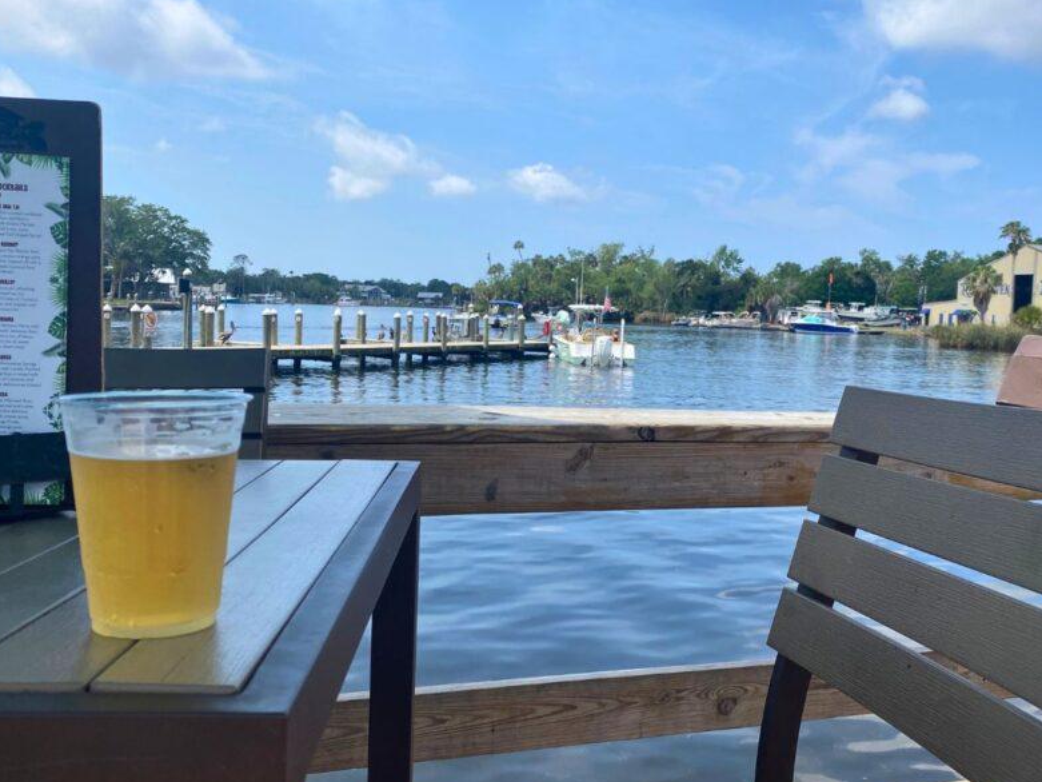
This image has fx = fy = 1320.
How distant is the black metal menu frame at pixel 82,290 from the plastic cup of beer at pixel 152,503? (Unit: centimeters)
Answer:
about 38.8 cm
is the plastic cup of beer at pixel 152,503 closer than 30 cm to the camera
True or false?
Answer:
false
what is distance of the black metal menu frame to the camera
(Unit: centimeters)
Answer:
about 103.1 cm
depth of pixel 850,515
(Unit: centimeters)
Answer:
about 121.2 cm
